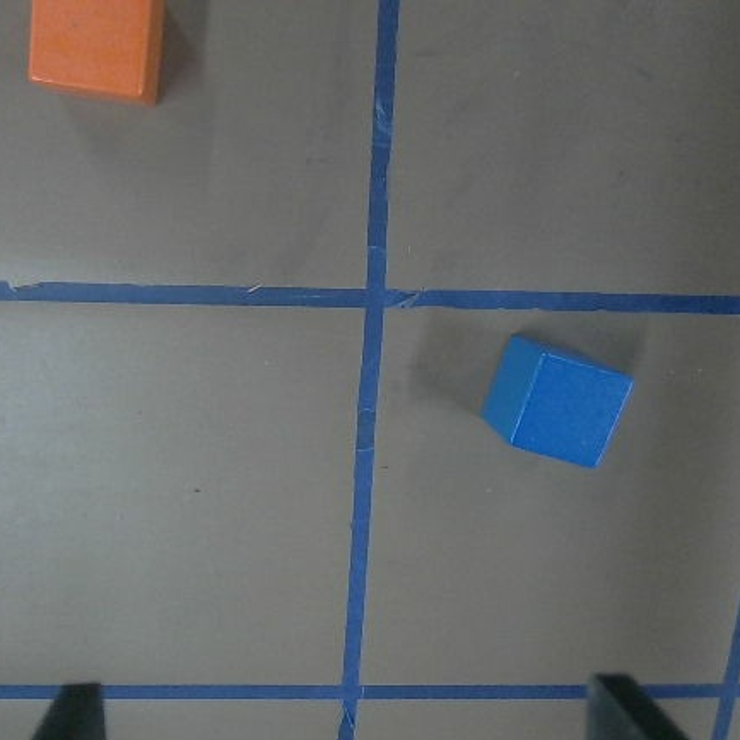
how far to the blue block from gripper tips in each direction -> right by 0.120 meters, up by 0.036 meters, forward by 0.229 meters
